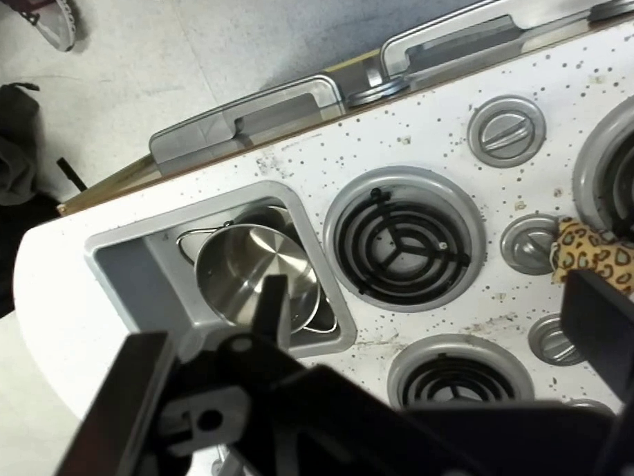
Q1. How far is the spot at x=251, y=255 from the spotted stuffed animal at x=600, y=256, in millimeters? Just the number.
A1. 303

Q2. Need depth of the spotted stuffed animal at x=600, y=256 from the camera. I need it in millimeters. Just the number.
A2. 349

Q3. depth from camera for the knob at x=524, y=245
I need it in millimeters. Just the number.
A3. 388

Q4. Distance of the stove at x=514, y=188 from the lens, in millimeters? Just the number.
A4. 378

Q5. Give the range difference of the spot at x=242, y=53 relative to the spot at x=132, y=324. I need it in millimeters. Just the number.
A5. 344

Q6. Would you say the spot at x=569, y=93 lies more than 600 mm from where the camera is? True or false?
A6. false

Q7. Depth of the spot at x=251, y=255 from the viewer, in millimeters? Just the number.
A7. 498

Q8. How far does the spot at x=487, y=243 lie from the point of view of this shot, in millimeters? Just the number.
A8. 404

